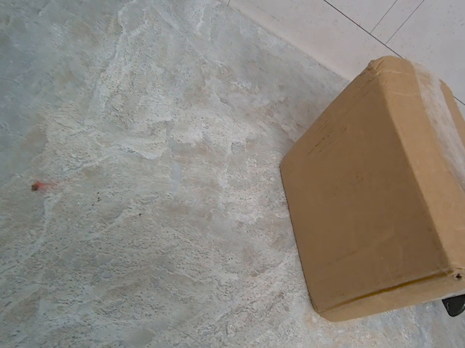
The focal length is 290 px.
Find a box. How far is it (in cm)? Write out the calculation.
Location: (404, 232)
Edge pixels: (366, 67), (428, 300)
Size in the image = √((428 − 366)² + (300 − 67)²) = 241 px
Real size ≈ 18.4 cm
Depth = focal length × real size ÷ size in the image = 290 × 18.4 ÷ 241 = 22.1 cm
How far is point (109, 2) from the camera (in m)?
0.335
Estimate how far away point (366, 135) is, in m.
0.245
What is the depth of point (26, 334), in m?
0.187
